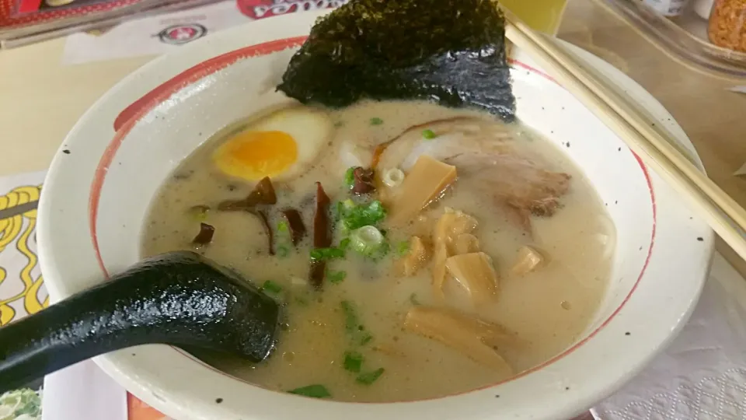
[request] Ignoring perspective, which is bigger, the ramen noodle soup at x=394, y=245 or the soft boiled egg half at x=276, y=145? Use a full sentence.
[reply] Of the ramen noodle soup at x=394, y=245 and the soft boiled egg half at x=276, y=145, the bigger one in real life is the ramen noodle soup.
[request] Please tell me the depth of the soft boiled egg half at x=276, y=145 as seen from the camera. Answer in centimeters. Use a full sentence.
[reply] The estimated depth of the soft boiled egg half at x=276, y=145 from the camera is 36.1 cm.
